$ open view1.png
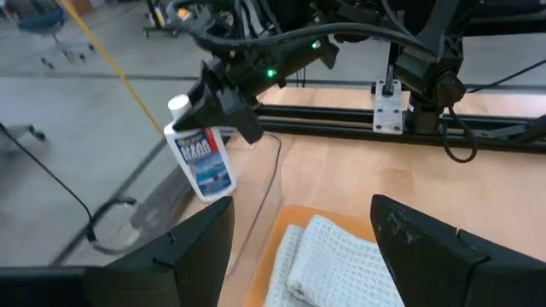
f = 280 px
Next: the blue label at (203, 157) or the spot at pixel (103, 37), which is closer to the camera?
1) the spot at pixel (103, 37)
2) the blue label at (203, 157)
2) the blue label at (203, 157)

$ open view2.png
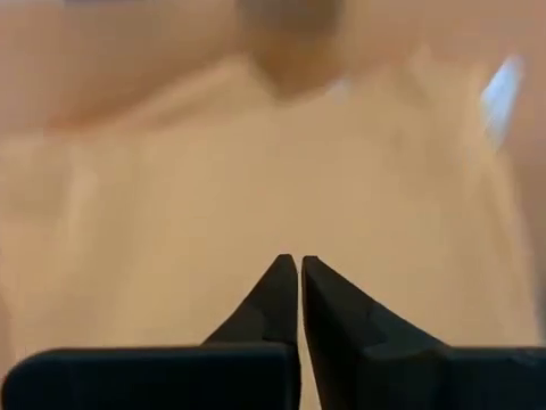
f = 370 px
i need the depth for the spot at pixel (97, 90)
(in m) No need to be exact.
0.2 m

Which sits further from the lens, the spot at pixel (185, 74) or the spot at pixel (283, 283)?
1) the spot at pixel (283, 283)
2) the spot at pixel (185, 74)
2) the spot at pixel (185, 74)

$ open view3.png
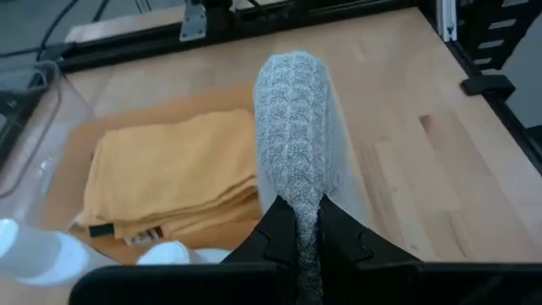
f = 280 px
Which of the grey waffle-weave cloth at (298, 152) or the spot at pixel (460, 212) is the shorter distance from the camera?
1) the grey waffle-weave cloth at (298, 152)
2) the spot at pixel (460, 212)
1) the grey waffle-weave cloth at (298, 152)

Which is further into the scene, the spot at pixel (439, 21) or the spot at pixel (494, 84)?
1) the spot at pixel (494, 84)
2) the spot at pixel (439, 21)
2) the spot at pixel (439, 21)

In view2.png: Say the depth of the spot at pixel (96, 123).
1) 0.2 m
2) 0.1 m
1) 0.2 m

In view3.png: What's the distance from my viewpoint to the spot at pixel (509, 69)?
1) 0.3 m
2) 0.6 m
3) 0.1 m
2) 0.6 m

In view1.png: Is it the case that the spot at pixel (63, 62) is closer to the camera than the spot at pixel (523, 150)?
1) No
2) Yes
1) No

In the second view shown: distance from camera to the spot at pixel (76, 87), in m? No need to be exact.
0.2 m

